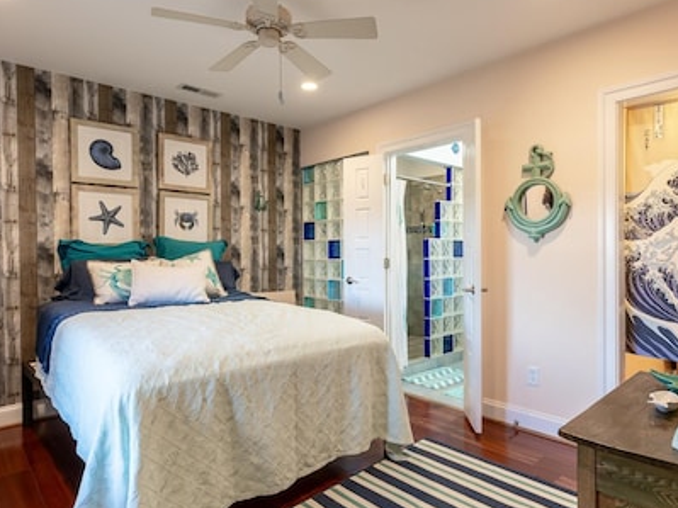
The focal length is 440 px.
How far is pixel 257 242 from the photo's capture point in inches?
174

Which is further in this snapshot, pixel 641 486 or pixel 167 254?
pixel 167 254

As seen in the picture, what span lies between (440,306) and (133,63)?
3.52m

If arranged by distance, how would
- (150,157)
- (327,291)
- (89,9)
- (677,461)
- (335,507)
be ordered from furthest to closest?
(327,291)
(150,157)
(89,9)
(335,507)
(677,461)

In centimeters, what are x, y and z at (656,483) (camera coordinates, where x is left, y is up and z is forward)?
(-64, -46, 88)

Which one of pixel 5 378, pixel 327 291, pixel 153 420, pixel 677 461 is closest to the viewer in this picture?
pixel 677 461

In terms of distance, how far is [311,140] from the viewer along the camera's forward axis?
4619mm

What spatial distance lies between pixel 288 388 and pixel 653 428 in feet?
4.39

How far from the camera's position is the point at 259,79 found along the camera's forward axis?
3319 millimetres

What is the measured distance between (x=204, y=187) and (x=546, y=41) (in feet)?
9.51

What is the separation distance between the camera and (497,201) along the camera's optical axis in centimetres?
302

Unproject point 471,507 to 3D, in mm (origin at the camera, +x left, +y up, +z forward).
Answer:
(-600, -1147, 1992)

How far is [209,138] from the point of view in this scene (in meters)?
4.06

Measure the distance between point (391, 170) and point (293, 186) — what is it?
136 centimetres

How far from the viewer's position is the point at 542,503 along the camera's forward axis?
2.01m

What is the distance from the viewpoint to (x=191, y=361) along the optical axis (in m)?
1.69

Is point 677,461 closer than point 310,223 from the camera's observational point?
Yes

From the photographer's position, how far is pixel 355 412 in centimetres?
222

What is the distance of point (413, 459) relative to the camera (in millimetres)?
2450

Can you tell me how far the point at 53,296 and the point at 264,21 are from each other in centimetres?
249

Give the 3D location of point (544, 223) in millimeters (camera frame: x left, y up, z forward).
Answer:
(-1270, 189, 2722)

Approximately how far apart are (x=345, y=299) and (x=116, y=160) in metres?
2.25

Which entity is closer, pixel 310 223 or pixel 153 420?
pixel 153 420
